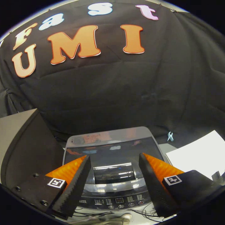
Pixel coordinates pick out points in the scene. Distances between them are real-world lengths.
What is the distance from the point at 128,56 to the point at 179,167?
84.1 centimetres

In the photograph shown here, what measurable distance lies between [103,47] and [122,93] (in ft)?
1.44

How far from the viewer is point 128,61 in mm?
664

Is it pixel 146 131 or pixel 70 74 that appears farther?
pixel 70 74

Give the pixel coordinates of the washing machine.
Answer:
(114, 162)

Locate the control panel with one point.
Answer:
[116, 200]

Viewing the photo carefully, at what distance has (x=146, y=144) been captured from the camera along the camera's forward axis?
38.4 centimetres

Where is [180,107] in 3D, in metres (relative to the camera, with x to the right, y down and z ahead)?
(0.681, -0.064, 0.866)

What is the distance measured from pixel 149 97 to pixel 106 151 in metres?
0.66

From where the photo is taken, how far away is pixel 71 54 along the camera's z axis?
0.59 metres

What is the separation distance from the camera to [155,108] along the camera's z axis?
2.988ft

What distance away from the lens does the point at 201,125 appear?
80.1 cm

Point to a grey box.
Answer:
(4, 140)

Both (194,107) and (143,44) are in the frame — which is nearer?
(143,44)

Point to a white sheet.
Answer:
[200,155]

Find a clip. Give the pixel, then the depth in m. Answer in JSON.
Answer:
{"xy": [169, 136], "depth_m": 1.125}

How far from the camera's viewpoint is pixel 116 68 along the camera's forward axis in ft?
2.26

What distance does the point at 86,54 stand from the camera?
24.01 inches

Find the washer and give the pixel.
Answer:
(111, 184)

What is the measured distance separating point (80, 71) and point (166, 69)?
675 mm

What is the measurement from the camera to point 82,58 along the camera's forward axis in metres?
0.62

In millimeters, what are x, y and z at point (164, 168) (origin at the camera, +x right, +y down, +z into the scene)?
(62, 75, 92)

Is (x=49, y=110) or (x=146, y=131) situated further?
(x=49, y=110)
